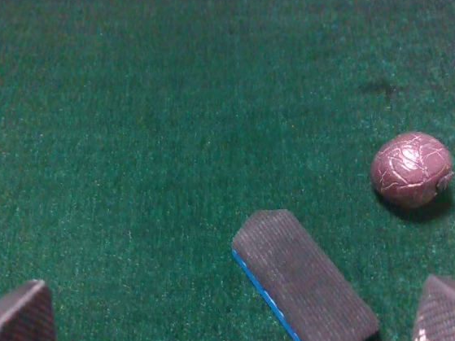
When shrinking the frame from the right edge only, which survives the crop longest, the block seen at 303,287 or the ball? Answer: the block
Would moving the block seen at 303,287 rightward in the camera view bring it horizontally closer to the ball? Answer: yes
